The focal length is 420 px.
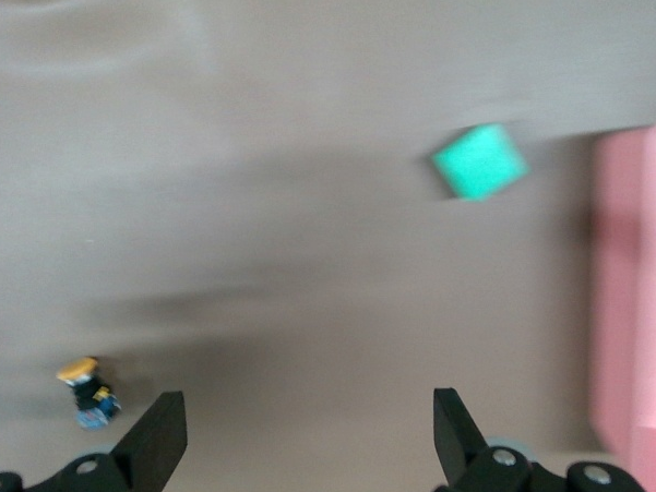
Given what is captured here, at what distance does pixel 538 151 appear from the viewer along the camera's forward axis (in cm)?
37.9

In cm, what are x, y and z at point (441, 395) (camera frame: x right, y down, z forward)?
(3.9, 5.1, 14.4)

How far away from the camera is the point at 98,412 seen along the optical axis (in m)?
0.48

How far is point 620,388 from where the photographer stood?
365 mm

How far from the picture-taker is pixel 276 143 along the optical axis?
41.4 centimetres

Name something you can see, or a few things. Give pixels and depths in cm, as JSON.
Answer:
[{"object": "toy figurine", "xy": [86, 391], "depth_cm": 46.7}]

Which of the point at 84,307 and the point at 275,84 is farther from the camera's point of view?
the point at 84,307

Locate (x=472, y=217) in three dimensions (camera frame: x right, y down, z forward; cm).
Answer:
(13.9, -2.7, 40.3)

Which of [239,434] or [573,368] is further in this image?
[239,434]

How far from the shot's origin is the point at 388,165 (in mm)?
403

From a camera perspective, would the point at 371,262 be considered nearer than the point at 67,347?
Yes

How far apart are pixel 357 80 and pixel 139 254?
29.6 centimetres

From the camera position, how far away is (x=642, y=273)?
31.6 centimetres

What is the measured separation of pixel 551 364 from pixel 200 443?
1.357 ft

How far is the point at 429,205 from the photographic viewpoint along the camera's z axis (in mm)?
406

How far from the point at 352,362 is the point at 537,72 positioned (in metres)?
0.34

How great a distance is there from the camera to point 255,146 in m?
0.42

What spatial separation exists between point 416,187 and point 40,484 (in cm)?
35.5
